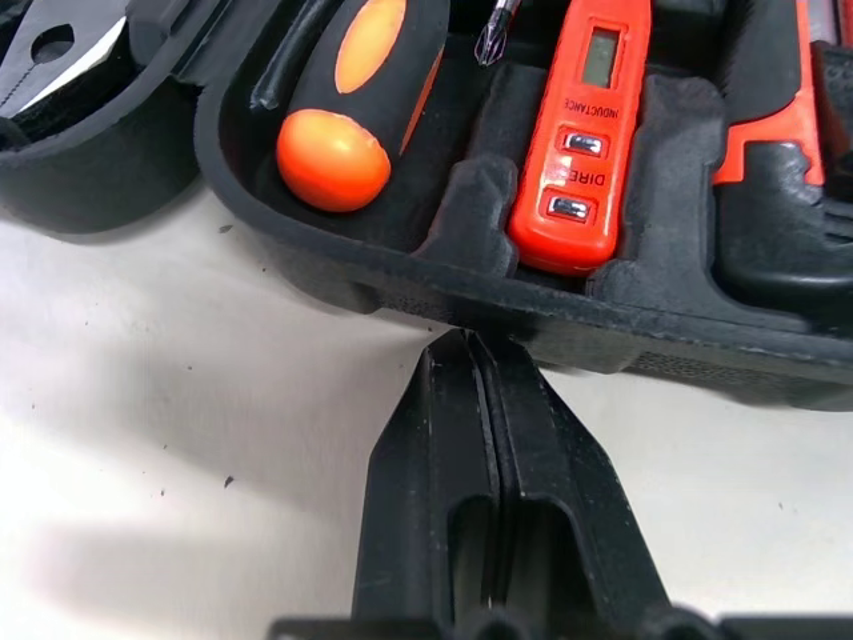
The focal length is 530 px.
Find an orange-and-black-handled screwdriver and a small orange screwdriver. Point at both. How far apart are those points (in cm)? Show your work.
Orange-and-black-handled screwdriver: at (355, 100), depth ~ 9.7 cm
Small orange screwdriver: at (583, 127), depth ~ 9.7 cm
Gap in the image plane ~ 4.2 cm
Depth gap = 9.7 - 9.7 = 0.0 cm
Distance = sqrt(gap in the image plane**2 + depth gap**2) = sqrt(4.2**2 + 0.0**2) = 4.2 cm
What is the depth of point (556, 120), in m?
0.10
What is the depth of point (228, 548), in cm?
9.1
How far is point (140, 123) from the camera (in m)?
0.09
